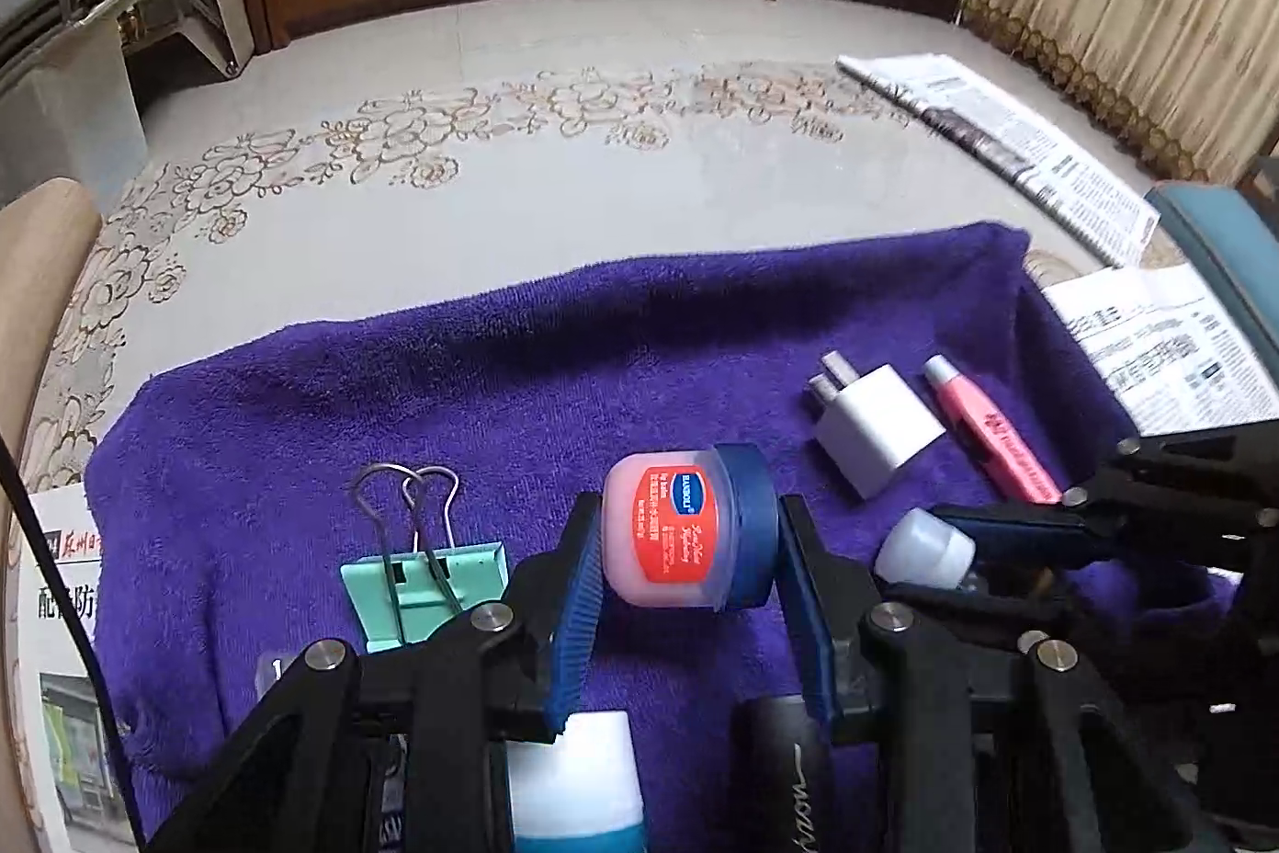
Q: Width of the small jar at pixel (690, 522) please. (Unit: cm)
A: 3.3 cm.
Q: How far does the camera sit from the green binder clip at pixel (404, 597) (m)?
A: 0.116 m.
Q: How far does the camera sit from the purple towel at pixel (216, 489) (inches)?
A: 4.8 in.
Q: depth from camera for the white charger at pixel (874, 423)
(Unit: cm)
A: 15.3 cm.
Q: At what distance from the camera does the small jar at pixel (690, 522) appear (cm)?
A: 10.3 cm.
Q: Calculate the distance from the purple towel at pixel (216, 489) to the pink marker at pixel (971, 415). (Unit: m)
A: 0.247 m.
